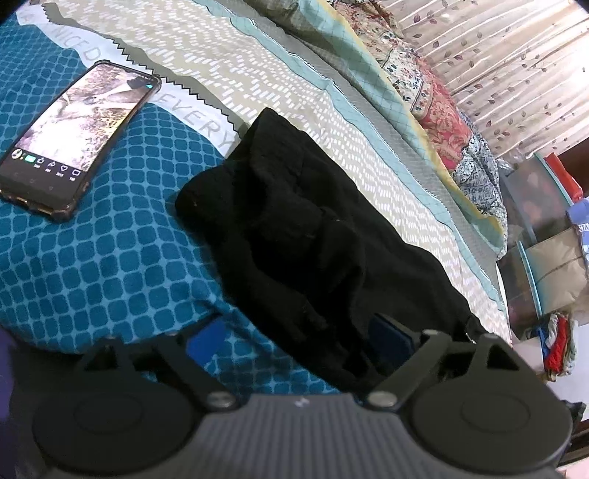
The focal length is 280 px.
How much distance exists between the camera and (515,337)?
83.8cm

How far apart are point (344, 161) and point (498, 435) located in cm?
36.8

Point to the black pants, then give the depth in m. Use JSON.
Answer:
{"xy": [313, 235], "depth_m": 0.158}

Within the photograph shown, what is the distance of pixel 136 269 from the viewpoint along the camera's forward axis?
12.1 cm

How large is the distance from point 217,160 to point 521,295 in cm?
121.7

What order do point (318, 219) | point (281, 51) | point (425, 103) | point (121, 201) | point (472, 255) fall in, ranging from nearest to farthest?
1. point (121, 201)
2. point (318, 219)
3. point (281, 51)
4. point (425, 103)
5. point (472, 255)

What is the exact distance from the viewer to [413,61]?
2.423ft

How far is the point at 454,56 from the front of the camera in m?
0.944

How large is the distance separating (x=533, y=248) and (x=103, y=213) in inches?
54.93

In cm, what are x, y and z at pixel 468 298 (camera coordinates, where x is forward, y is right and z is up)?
(50.3, 35.6, -9.5)

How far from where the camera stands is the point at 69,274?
10.2 cm

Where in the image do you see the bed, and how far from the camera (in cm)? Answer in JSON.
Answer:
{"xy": [110, 258], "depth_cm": 11.5}

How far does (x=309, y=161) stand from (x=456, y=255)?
0.458 meters

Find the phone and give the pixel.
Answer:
(74, 136)

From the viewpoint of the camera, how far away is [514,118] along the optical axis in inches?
42.03

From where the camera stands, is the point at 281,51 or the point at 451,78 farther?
the point at 451,78

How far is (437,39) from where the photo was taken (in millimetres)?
901

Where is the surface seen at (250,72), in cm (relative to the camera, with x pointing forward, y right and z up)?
(29.1, -6.5, 23.1)

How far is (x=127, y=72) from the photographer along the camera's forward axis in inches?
6.50

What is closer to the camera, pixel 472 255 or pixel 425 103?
pixel 425 103
